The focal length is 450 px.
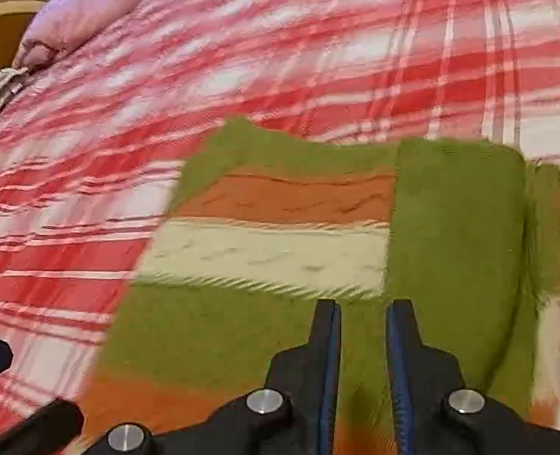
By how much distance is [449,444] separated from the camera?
6.8 cm

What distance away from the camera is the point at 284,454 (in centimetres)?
7.1

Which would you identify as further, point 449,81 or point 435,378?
point 449,81

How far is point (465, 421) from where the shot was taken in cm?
6.9

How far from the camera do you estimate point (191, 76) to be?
0.532m

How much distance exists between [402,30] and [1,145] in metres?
0.844

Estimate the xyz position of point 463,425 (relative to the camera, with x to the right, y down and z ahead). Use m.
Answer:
(0.030, 0.035, 0.069)

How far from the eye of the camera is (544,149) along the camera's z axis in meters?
0.221

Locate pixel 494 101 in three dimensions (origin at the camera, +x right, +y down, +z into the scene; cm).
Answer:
(13.9, -8.2, 26.7)

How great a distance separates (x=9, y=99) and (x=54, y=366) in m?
1.189

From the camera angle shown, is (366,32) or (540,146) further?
(366,32)

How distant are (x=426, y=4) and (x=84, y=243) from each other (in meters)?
0.408

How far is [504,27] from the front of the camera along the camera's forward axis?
12.69 inches

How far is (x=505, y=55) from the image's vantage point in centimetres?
29.5

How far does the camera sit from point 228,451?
68 millimetres

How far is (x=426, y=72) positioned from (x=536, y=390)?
26.3cm

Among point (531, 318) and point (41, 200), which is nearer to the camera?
point (531, 318)

